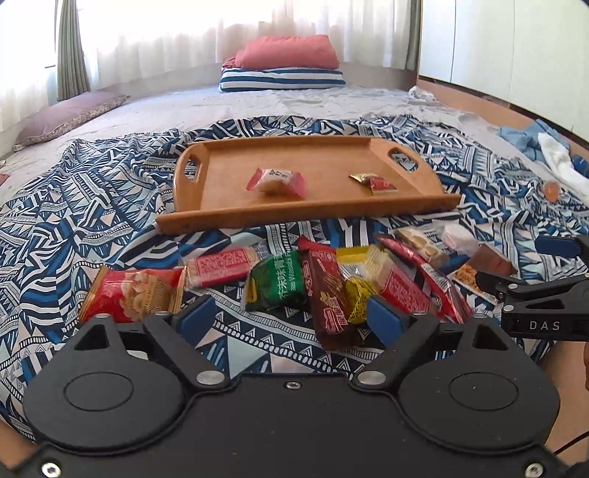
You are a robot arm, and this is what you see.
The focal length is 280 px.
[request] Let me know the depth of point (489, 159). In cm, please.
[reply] Approximately 53.1 cm
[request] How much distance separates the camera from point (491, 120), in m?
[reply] Approximately 0.963 m
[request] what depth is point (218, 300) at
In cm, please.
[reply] Approximately 20.4 cm
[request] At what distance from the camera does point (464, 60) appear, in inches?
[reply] Approximately 38.8 in
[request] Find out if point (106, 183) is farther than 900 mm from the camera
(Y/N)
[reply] N
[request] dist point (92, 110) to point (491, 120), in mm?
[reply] Approximately 1982 mm
